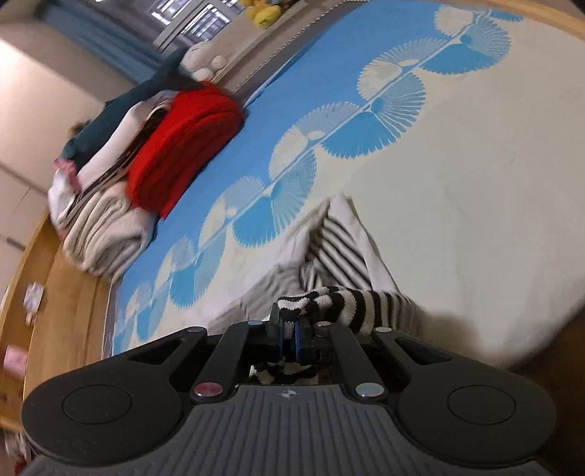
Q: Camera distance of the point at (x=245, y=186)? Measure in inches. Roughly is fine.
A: 30 in.
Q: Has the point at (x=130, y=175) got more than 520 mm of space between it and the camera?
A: Yes.
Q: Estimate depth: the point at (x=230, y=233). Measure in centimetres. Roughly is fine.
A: 71 cm.
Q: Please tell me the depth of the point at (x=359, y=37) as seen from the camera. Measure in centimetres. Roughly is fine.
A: 70 cm.
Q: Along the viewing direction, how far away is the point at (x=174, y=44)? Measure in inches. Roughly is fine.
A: 62 in.
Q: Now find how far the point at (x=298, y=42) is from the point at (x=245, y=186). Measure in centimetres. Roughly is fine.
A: 87 cm.
